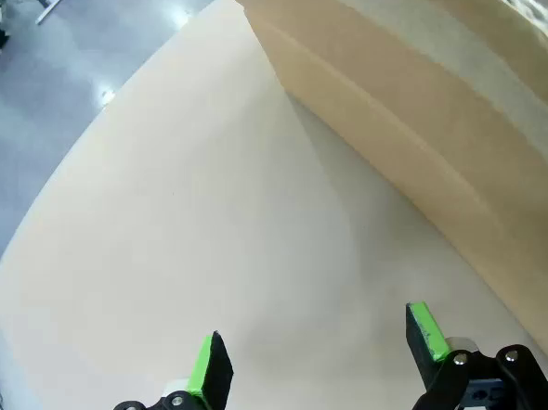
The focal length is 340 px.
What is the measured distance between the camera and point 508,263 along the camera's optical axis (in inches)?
5.59

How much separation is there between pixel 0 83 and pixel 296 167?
294.9 centimetres

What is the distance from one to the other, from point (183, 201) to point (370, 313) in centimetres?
17.5

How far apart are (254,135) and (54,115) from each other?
1.889 meters

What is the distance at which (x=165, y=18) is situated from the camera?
150.8cm

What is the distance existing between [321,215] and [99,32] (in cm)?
204.8

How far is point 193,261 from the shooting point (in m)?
0.268

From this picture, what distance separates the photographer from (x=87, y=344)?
0.938ft

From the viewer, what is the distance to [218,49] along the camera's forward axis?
29.6 cm

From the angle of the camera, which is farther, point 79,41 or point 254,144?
point 79,41

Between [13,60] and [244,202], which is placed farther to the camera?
[13,60]

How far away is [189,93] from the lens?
0.295 meters

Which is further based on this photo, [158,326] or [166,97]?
[166,97]

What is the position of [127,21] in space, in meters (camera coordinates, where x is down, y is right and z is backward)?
(-1.045, -0.830, -1.586)

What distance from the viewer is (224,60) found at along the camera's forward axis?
0.292 m

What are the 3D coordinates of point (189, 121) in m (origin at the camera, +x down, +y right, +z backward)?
(-0.075, -0.076, -0.290)

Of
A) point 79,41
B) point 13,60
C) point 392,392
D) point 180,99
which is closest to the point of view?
point 392,392

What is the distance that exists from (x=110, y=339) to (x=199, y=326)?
0.335 ft

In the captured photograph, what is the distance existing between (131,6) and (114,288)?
195.2cm

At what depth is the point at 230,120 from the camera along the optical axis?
280 mm

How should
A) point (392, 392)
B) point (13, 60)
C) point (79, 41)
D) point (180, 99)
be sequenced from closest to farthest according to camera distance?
point (392, 392), point (180, 99), point (79, 41), point (13, 60)

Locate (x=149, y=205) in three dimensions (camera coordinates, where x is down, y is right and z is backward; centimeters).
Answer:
(0.0, -11.2, -28.8)

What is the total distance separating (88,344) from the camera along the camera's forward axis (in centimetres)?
28.6
